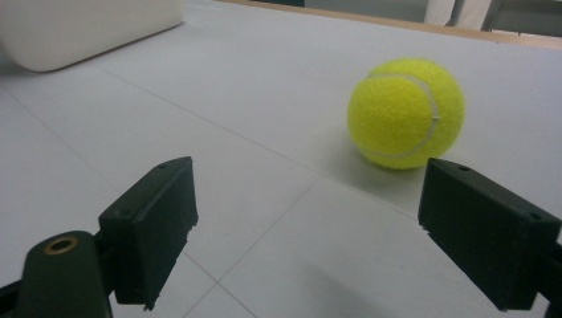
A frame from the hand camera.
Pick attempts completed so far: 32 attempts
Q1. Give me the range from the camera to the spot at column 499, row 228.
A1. 71mm

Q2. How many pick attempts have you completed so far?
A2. I have completed 32 pick attempts so far.

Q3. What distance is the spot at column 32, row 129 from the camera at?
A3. 261mm

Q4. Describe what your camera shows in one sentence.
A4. A yellow-green tennis ball sits on a white surface marked with thin lines, with two dark gripper fingers in the foreground and part of a pale, rounded object at the upper left.

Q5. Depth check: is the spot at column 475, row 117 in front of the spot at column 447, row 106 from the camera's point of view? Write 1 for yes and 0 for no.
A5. 0

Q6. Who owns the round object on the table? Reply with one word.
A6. Unknown

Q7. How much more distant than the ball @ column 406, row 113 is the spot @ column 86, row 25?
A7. 201mm

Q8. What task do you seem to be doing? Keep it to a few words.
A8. Reaching to pick up a tennis ball

